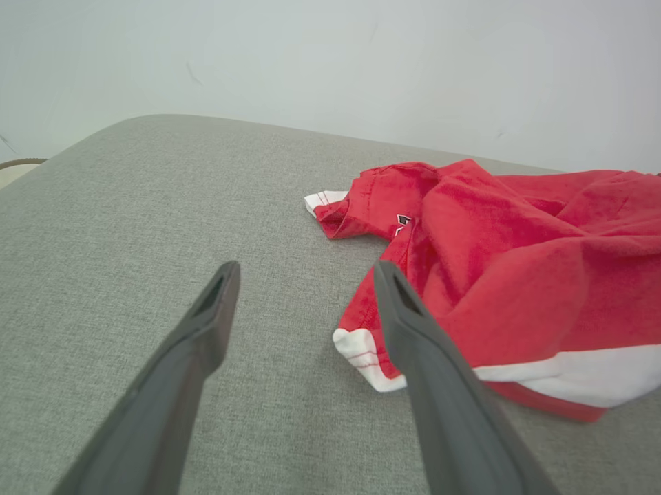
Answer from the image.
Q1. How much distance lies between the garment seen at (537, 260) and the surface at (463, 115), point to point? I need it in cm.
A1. approximately 49.5 cm

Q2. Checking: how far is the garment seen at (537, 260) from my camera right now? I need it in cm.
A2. approximately 16.8 cm

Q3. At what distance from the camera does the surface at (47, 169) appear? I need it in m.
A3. approximately 0.297 m

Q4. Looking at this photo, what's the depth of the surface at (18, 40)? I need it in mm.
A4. approximately 512 mm

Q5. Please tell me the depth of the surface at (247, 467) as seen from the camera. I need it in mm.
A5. approximately 145 mm

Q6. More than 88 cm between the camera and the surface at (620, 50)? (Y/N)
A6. N

